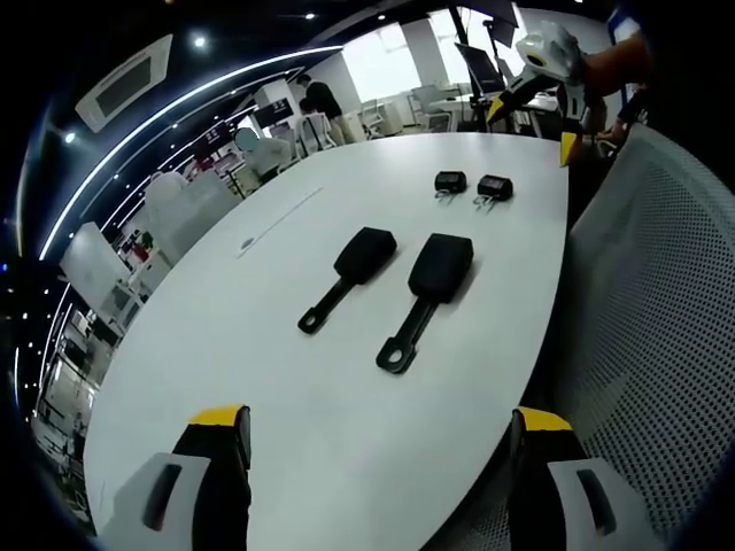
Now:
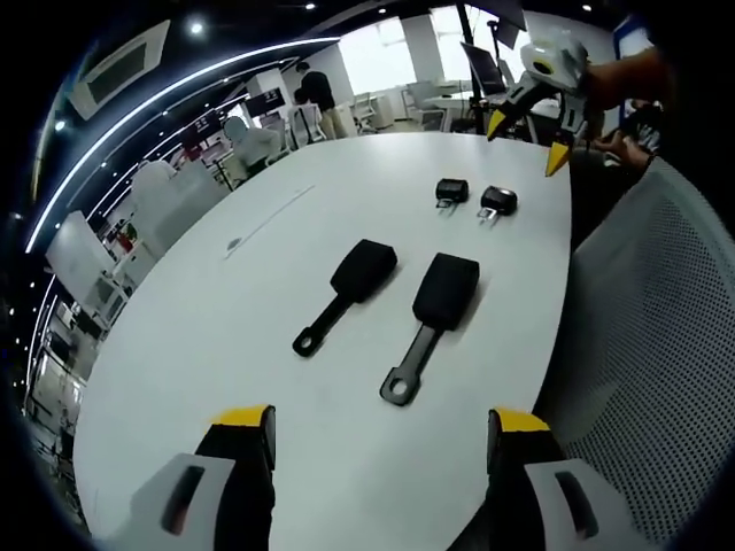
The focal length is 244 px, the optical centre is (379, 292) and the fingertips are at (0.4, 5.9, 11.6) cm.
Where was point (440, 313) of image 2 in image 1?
[434, 287]
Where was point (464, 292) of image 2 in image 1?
[458, 267]
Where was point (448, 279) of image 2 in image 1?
[442, 256]
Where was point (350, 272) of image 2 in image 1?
[353, 257]
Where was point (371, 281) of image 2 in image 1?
[372, 264]
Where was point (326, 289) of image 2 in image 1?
[331, 275]
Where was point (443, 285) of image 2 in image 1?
[437, 261]
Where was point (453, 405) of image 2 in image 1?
[448, 372]
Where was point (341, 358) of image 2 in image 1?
[343, 333]
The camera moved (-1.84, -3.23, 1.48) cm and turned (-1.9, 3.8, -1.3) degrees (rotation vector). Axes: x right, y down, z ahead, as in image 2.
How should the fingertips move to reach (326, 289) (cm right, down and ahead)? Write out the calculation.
Match in image 1: (331, 275)
Lens distortion: small
Corrected for the turn = (331, 275) rotated by (1.9, -3.8, 1.3) degrees = (314, 265)
Shift in y = 265 − 289 = -24 px
Pixels from centre = 265 − 292 = -27 px
Depth = (focal length × move down − pixels from centre × move ahead) / shift = (244 × (-3.23) − (-27) × 1.48) / (-24) = (-788.12 − (-39.96)) / (-24) = -748.16 / (-24) = 31.2 cm
Right of the camera = (x − centre x) × depth / focal length = (326 − 379) × 31.2 / 244 = -6.8 cm
Down from the camera = (y − centre y) × depth / focal length = (289 − 292) × 31.2 / 244 = -0.4 cm
From the fingertips = (right, down, depth) − fingertips = (-6.8, -0.4, 31.2) − (0.4, 5.9, 11.6) = (-7.2, -6.3, 19.6) cm
Would closing now pinch that exact spot? no
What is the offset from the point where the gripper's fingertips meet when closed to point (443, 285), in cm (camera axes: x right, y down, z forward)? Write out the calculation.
Match in image 1: (437, 261)
Lens distortion: small
Corrected for the turn = (437, 261) rotated by (1.9, -3.8, 1.3) degrees = (421, 254)
Shift in y = 254 − 285 = -31 px
Pixels from centre = 254 − 292 = -38 px
Depth = (focal length × move down − pixels from centre × move ahead) / shift = (244 × (-3.23) − (-38) × 1.48) / (-31) = (-788.12 − (-56.24)) / (-31) = -731.88 / (-31) = 23.6 cm
Right of the camera ≈ 6.4 cm
Down from the camera ≈ -0.7 cm
From the fingertips = (right, down, depth) − fingertips = (6.4, -0.7, 23.6) − (0.4, 5.9, 11.6) = (6.0, -6.6, 12.0) cm
Would closing now pinch that exact spot? no
